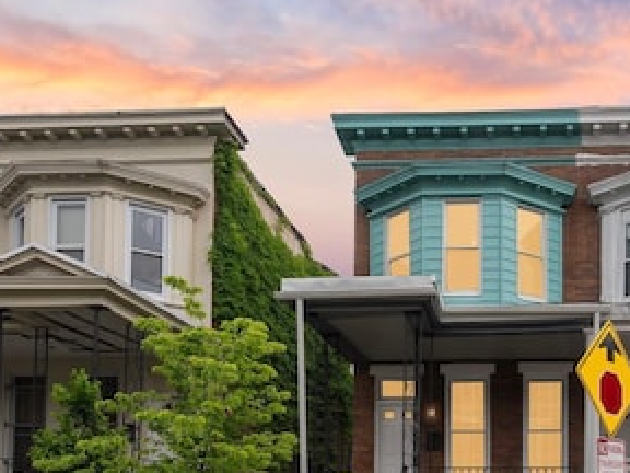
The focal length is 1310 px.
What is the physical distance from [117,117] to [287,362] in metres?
6.04

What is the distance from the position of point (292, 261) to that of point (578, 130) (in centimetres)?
838

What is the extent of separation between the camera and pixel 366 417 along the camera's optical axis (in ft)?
76.6

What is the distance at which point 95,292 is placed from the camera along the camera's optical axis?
19.7 metres

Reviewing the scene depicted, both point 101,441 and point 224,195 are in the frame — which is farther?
point 224,195

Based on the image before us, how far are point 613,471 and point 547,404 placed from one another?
467 inches

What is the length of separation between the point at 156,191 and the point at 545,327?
26.4ft

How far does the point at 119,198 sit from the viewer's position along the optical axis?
24.3 m

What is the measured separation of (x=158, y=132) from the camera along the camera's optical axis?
25.0 m

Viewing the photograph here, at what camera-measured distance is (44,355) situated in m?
23.2

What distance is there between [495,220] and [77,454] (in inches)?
455

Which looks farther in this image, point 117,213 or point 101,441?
point 117,213

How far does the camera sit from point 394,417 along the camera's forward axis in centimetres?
2328

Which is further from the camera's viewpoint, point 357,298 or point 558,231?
point 558,231

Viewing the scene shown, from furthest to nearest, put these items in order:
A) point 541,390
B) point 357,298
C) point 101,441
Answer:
1. point 541,390
2. point 357,298
3. point 101,441

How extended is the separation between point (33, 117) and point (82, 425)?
33.9 feet

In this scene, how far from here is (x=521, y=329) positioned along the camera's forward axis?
20.5 metres

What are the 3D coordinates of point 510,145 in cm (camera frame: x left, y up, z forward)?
(-361, 167, 2400)

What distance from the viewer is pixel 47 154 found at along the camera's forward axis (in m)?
25.8

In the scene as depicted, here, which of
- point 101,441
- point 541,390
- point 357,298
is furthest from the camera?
point 541,390

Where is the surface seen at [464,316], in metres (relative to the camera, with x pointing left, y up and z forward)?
(-2.36, -1.26, 20.49)

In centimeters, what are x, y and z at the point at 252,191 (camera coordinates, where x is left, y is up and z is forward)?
(129, 93, 2726)

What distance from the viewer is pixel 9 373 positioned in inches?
984
